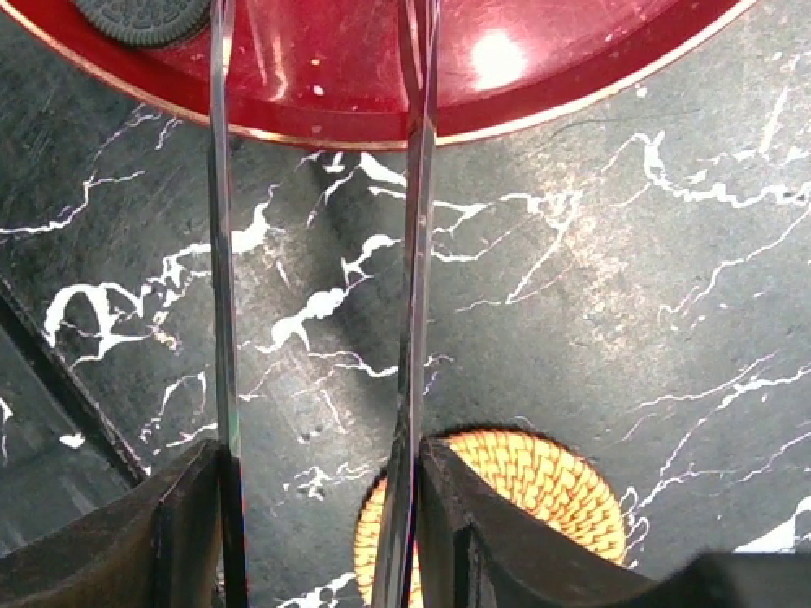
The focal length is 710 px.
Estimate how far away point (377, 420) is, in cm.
24.8
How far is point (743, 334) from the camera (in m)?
0.232
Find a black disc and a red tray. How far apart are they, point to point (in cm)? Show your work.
Black disc: at (125, 13), depth ≈ 19.6 cm
Red tray: at (556, 38), depth ≈ 20.4 cm
Gap in the image plane ≈ 12.3 cm
Depth gap = 20.4 − 19.6 = 0.8 cm
Distance = √(gap in the image plane² + depth gap²) = √(12.3² + 0.8²) = 12.3 cm
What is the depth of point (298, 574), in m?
0.269
